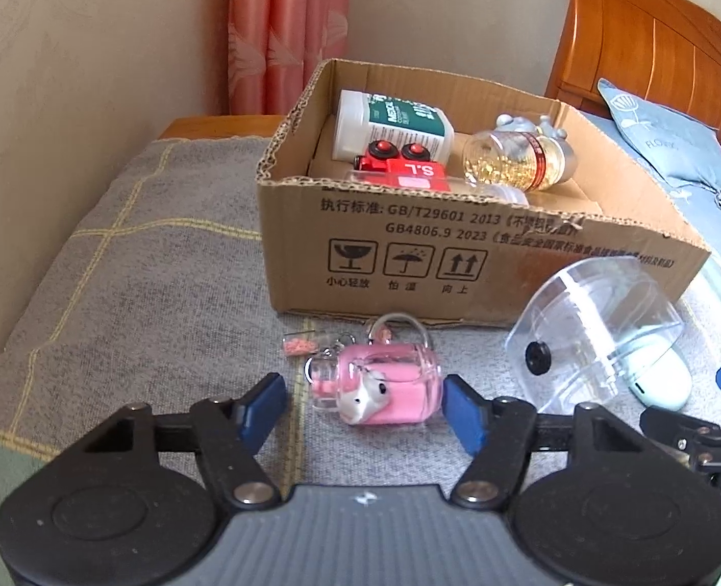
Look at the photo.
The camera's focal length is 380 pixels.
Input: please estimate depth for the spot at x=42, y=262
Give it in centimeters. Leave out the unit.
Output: 19.6
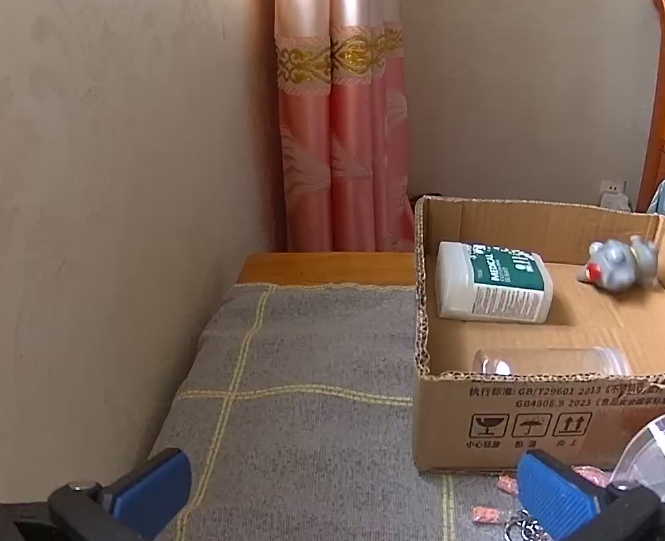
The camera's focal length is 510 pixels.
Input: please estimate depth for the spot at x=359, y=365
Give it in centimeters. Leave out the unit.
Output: 35.6
